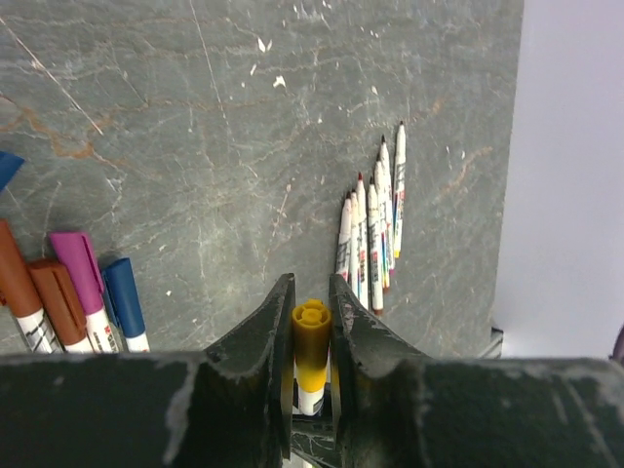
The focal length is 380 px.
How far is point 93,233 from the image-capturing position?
0.608ft

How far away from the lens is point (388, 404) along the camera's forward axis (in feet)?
0.143

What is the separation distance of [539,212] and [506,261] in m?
0.105

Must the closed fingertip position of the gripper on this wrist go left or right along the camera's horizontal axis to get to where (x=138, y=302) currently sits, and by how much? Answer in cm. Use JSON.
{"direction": "left", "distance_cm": 9.5}

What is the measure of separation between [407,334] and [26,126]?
1.293 feet

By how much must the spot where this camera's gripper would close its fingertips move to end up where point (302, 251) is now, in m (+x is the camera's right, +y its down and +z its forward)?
(-0.009, -0.006, 0.146)

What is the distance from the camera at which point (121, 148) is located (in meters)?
0.190

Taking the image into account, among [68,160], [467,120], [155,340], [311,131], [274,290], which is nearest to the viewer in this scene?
[274,290]

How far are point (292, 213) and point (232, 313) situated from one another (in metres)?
0.083

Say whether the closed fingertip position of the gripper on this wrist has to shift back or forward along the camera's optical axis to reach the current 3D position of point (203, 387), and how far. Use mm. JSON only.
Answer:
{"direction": "back", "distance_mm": 112}

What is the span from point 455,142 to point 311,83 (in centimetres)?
25.8

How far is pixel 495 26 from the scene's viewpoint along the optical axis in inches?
20.24

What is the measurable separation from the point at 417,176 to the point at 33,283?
0.347 metres

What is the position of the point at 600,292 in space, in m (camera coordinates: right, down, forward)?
(0.449, 0.093, 0.599)

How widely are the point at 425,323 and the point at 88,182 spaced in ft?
1.316

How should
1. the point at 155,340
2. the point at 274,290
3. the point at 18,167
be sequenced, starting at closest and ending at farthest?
the point at 274,290
the point at 18,167
the point at 155,340

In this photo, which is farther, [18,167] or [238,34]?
[238,34]

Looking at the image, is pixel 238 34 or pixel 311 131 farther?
pixel 311 131

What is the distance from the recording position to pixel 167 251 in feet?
0.705

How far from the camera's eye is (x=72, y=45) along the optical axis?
0.169m

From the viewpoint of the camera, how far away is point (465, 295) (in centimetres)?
55.6

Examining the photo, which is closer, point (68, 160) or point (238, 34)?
point (68, 160)

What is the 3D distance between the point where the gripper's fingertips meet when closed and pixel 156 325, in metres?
0.116

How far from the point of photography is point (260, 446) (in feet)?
0.207

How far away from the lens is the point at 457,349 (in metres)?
0.564

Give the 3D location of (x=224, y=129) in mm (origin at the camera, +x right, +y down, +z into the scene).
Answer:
(-57, -64, 232)

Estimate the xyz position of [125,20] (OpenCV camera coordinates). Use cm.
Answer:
(-9.4, -10.4, 18.4)
